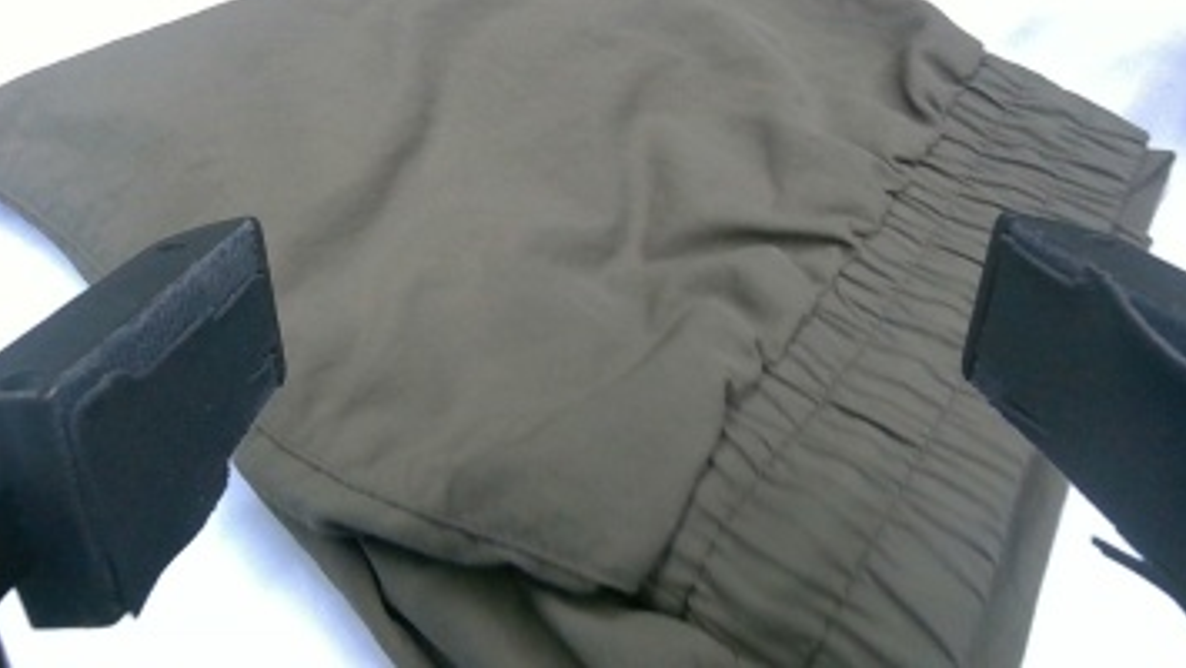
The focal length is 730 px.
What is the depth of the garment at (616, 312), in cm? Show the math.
Physical span ≈ 26.4 cm
Endpoints: (15, 81), (1038, 474)
Span in pixels = √((1038 - 15)² + (474 - 81)²) = 1096 px
Distance = focal length · physical span / span in pixels = 730 · 26.4 / 1096 = 17.6 cm
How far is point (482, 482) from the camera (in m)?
0.127
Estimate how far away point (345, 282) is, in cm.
16.7
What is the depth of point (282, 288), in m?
0.164
